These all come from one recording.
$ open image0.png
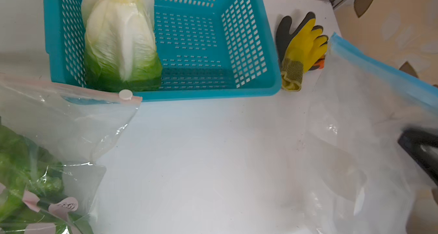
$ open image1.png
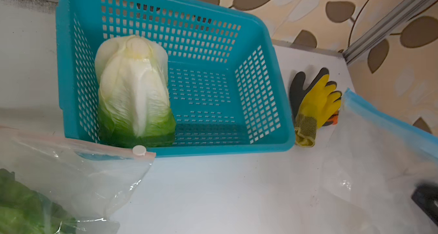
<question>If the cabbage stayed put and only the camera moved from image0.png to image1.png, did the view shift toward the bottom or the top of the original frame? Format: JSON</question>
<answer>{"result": "the top"}</answer>
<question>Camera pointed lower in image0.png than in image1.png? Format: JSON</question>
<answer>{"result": "yes"}</answer>
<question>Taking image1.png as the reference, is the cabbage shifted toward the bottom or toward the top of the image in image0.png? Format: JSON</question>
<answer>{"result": "toward the top"}</answer>
